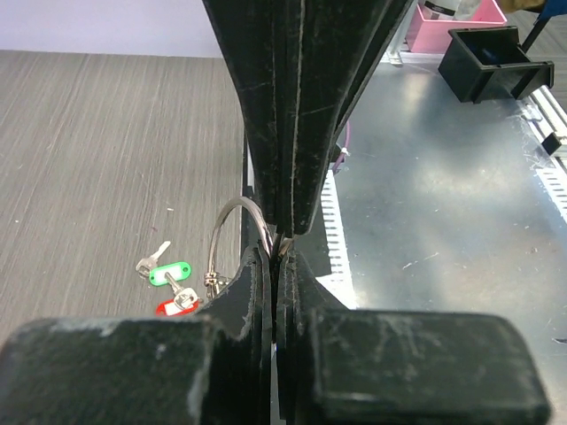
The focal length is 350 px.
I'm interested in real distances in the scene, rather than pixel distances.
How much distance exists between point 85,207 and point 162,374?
0.500 metres

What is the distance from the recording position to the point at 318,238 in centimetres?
45.7

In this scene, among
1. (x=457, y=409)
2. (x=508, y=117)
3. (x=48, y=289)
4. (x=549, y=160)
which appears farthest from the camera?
(x=508, y=117)

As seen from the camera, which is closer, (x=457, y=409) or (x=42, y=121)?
(x=457, y=409)

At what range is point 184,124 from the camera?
560 millimetres

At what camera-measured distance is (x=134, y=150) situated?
1.714 feet

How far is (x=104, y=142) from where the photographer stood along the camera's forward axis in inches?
20.70

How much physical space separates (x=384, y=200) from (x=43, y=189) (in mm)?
476

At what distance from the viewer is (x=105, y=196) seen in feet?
1.554

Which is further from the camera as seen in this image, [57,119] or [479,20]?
[479,20]

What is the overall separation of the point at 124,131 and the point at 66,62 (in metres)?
0.225

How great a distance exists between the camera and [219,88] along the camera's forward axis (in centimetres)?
61.4

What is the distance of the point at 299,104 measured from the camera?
0.215 ft

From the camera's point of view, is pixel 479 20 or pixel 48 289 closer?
pixel 48 289

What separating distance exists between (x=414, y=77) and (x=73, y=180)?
0.615m

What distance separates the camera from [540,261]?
1.514ft

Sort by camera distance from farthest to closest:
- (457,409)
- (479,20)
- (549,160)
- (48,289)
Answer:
(479,20) → (549,160) → (48,289) → (457,409)

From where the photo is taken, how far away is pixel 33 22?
0.620m

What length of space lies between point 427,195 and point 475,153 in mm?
135

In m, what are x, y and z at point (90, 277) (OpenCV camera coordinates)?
(-0.230, 0.075, 0.410)

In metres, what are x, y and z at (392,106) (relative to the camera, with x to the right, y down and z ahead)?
(0.191, -0.191, 0.615)

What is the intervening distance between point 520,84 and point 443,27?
178 millimetres

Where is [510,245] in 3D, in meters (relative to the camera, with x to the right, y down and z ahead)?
(0.310, 0.043, 0.472)
